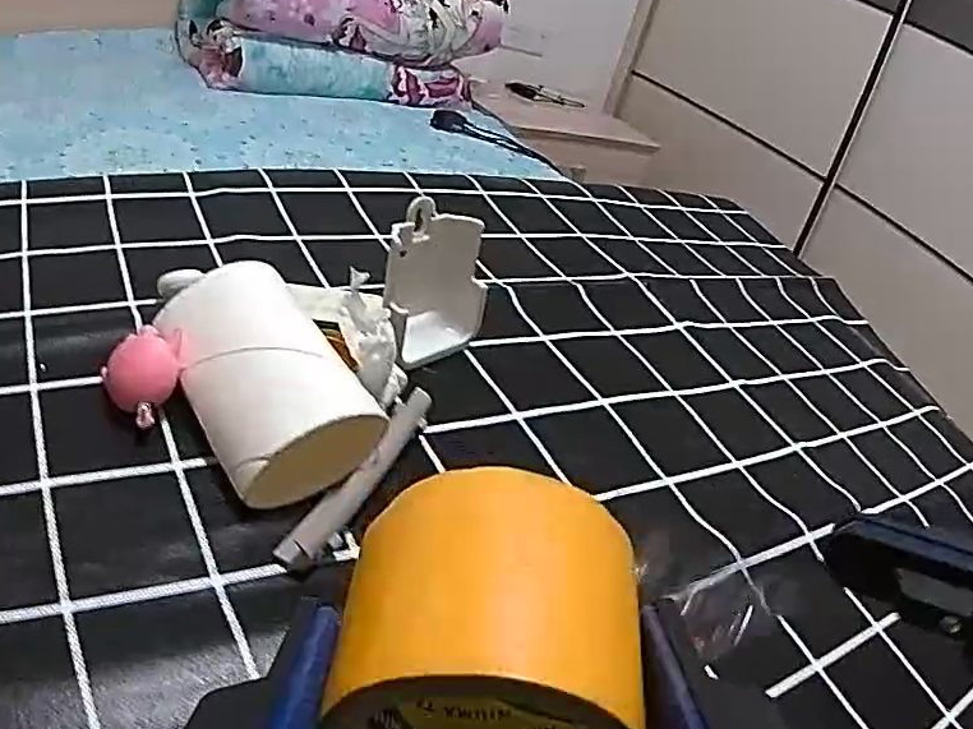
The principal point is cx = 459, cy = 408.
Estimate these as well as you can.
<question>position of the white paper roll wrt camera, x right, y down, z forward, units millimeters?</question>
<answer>[-64, -3, 246]</answer>
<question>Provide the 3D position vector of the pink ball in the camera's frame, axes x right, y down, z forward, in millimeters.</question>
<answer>[-121, -20, 258]</answer>
